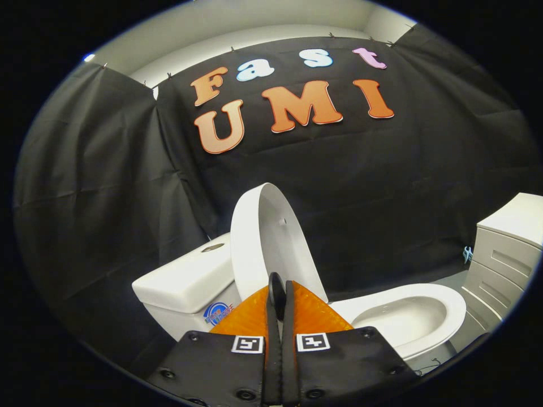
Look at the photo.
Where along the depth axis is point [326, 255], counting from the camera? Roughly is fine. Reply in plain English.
It's 1081 millimetres away.

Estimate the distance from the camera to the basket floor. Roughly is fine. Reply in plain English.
This photo doesn't show any basket floor.

